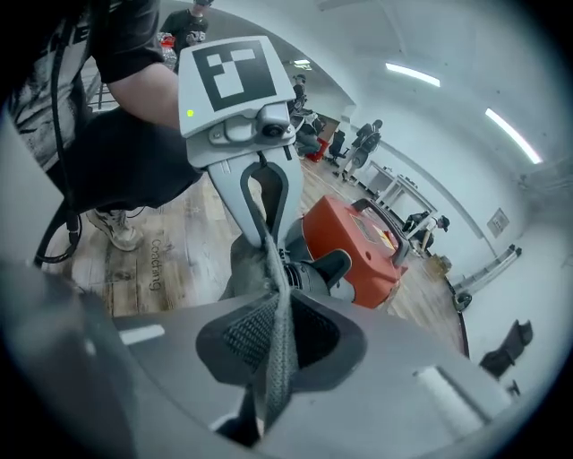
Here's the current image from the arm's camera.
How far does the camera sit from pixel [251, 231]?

0.118 m from the camera.

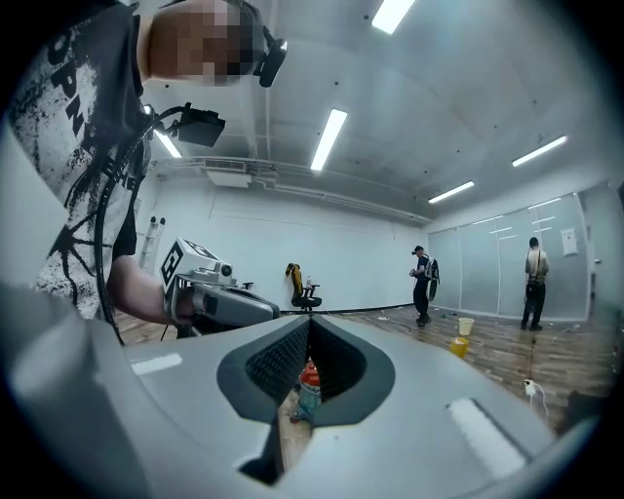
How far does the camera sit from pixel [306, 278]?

3.433 m from the camera.

